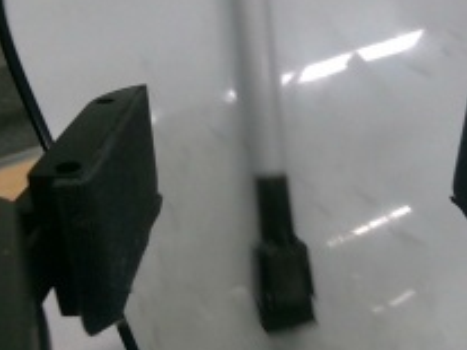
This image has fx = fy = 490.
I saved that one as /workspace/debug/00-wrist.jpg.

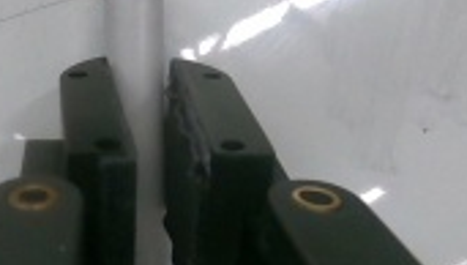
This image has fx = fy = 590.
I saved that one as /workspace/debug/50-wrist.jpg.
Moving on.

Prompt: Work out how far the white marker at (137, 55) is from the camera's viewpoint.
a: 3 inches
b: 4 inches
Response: b

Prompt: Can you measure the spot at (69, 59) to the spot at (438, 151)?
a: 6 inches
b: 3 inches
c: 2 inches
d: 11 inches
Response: b

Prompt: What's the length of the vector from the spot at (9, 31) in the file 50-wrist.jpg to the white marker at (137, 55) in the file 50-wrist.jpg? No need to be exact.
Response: 1 inch.

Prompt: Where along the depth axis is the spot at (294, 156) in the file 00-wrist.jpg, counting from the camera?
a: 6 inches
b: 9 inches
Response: a

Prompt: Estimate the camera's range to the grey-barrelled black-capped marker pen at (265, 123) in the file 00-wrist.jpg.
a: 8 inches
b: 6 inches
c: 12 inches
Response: b

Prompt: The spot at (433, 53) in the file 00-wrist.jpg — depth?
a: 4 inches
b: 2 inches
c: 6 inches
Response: c

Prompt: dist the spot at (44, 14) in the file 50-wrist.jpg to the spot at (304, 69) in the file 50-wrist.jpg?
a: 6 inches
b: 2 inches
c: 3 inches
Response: b

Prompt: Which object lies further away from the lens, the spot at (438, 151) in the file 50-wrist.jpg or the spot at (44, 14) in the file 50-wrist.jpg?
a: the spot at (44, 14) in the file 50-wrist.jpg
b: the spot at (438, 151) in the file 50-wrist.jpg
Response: b

